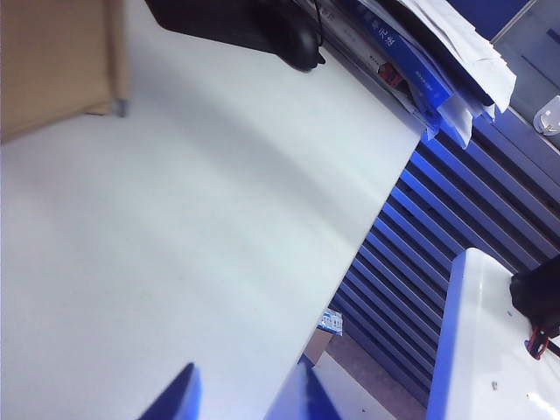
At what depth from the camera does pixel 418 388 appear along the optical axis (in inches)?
46.21

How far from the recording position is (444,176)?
893mm

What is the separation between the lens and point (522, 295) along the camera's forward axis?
1.325ft

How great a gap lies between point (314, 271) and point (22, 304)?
180mm

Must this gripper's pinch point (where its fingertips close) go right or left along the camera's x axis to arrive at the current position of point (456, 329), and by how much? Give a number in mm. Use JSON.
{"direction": "right", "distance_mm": 155}

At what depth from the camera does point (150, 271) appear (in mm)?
225

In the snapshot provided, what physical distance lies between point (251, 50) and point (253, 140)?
0.528 feet

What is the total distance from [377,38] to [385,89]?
0.077m

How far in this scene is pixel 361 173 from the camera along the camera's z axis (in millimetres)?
421

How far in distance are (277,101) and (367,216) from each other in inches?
6.12

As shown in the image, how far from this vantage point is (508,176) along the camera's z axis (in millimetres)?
826

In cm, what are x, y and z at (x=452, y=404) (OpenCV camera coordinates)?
(11.8, 13.8, 28.5)

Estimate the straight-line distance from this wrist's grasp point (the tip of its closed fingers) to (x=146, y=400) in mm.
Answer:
117

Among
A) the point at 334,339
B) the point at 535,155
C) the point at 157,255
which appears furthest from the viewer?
the point at 334,339

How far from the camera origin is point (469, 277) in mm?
400

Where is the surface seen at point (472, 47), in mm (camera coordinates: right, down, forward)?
(268, -236, 576)

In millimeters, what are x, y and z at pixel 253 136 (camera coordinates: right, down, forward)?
(-31, -67, 357)

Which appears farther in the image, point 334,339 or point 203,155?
point 334,339

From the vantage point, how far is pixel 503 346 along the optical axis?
1.173 feet

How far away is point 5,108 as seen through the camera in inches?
7.84

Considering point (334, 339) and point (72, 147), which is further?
point (334, 339)

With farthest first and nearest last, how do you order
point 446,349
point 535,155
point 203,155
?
point 535,155, point 446,349, point 203,155

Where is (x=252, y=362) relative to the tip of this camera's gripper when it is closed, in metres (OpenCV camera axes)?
(-0.010, 0.047, 0.129)

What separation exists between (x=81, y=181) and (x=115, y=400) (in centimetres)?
12.6

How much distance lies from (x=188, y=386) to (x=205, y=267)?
0.163 meters

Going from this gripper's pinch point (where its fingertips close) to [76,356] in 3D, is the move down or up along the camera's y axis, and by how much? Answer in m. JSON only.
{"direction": "down", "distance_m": 0.028}
